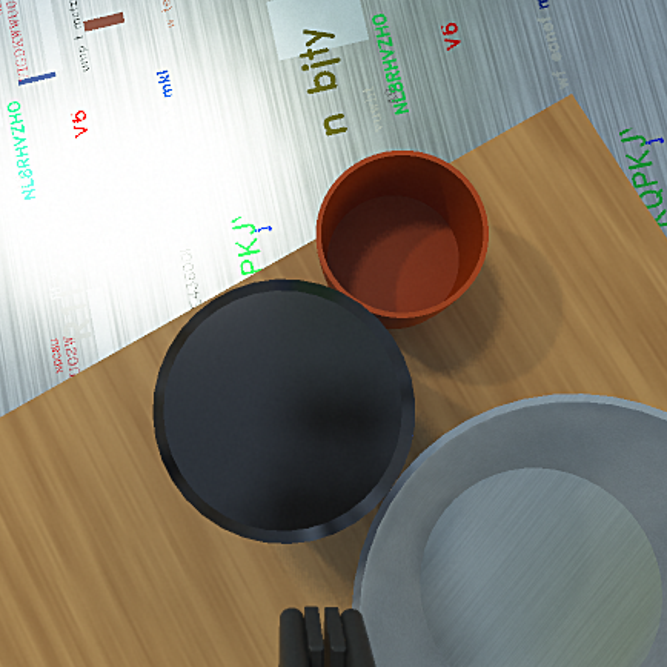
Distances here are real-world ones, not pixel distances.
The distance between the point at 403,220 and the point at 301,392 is 5 in.
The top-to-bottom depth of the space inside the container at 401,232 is 2 in.
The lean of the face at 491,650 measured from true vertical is 90 deg.
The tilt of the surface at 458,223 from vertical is 3 deg.
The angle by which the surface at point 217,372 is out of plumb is 90 deg.
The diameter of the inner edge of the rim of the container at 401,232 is 2 in.
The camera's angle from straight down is 6 deg.
